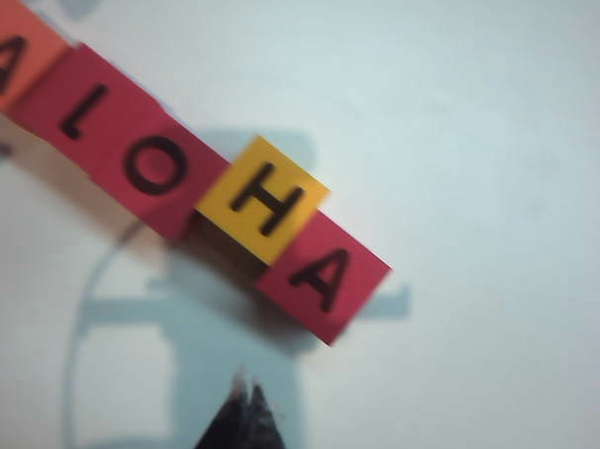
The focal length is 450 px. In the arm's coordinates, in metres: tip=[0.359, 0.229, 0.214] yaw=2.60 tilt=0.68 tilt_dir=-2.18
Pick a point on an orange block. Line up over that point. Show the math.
Orange block: at (16, 47)
Spot straight below the gripper: (261, 318)
Error right in the picture ≈ -0.127 m
Error up in the picture ≈ 0.137 m
Picture right, in the arm's axes = (cos(yaw), sin(yaw)) = (cos(2.60), sin(2.60)) = (-0.857, 0.516)
Picture up, in the arm's axes = (-sin(yaw), cos(yaw)) = (-0.516, -0.857)
Move = error right · picture right + error up · picture up = -0.127 · (-0.857, 0.516) + 0.137 · (-0.516, -0.857) = (0.038, -0.183) m
New position = tip + move = (0.359, 0.229) + (0.038, -0.183) = (0.397, 0.046) m
Length of the move = √(0.038² + (-0.183)²) = 0.187 m
Lined up to begin with (within 0.02 m)? 0.187 ≥ 0.02, so no
